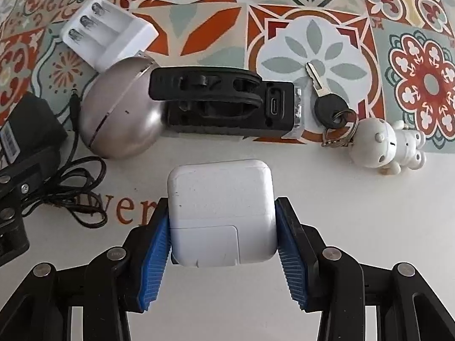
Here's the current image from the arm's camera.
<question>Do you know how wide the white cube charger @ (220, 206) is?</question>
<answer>42 millimetres</answer>
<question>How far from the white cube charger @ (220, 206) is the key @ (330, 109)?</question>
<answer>88 millimetres</answer>
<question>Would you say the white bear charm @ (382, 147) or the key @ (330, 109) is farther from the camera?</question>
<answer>the key</answer>
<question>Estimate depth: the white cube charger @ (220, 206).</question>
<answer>101 millimetres</answer>
